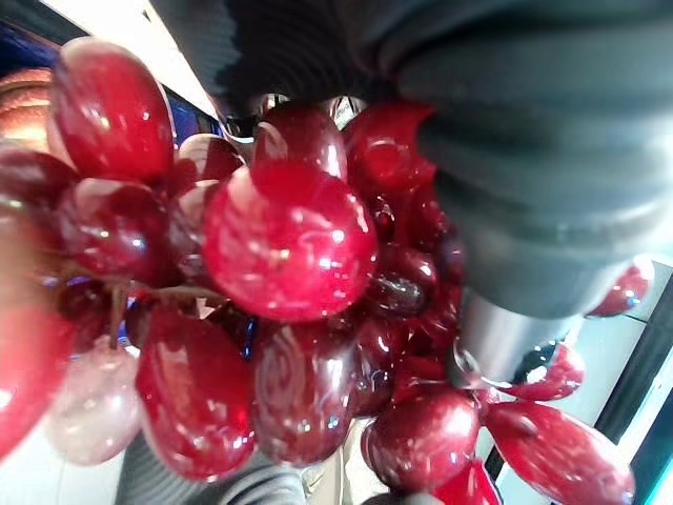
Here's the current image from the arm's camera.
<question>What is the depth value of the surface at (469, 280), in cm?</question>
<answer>6.8 centimeters</answer>
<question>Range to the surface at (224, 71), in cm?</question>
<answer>7.4 centimeters</answer>
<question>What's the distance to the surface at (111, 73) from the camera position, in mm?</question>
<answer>84 millimeters</answer>
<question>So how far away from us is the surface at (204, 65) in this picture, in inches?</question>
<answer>2.9 inches</answer>
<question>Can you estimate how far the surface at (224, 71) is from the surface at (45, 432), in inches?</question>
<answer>4.6 inches</answer>
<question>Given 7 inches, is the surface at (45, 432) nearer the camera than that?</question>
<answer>yep</answer>
